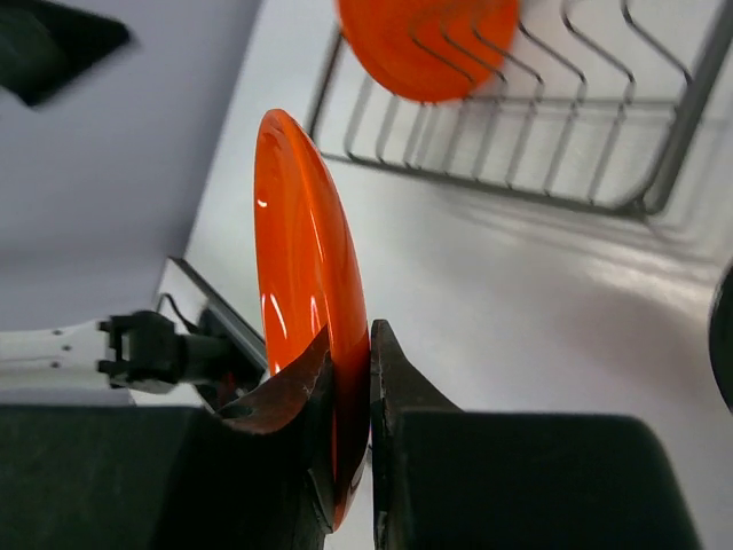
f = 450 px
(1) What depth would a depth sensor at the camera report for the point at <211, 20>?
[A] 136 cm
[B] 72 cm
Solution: B
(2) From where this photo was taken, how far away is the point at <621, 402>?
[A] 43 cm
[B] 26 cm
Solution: B
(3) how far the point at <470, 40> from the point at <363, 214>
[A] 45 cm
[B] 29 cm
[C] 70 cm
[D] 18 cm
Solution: D
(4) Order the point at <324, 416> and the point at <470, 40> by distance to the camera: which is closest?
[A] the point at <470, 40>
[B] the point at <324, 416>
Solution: B
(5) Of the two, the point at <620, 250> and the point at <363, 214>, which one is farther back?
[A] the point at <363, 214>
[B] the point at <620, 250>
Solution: A
